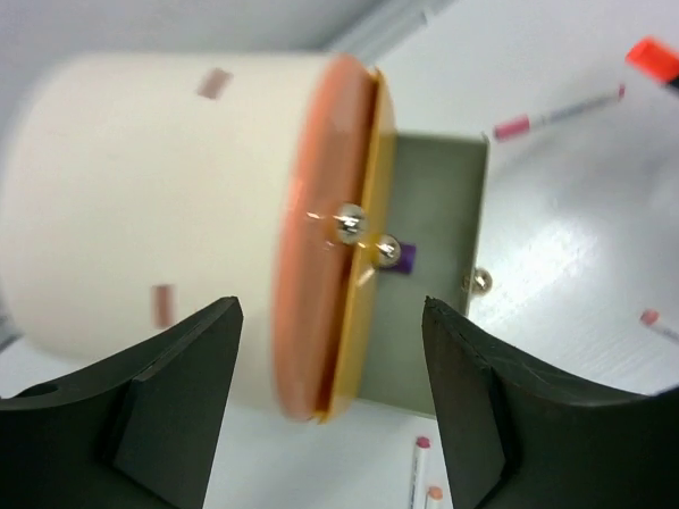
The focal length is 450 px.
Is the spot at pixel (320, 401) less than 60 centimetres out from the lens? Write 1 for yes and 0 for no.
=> 1
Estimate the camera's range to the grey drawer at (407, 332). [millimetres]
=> 388 millimetres
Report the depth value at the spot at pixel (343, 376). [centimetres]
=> 27.1 centimetres
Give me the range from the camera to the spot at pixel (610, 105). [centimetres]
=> 41.6 centimetres
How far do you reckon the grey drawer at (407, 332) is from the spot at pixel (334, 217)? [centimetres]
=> 19.1 centimetres
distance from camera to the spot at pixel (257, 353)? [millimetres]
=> 207 millimetres
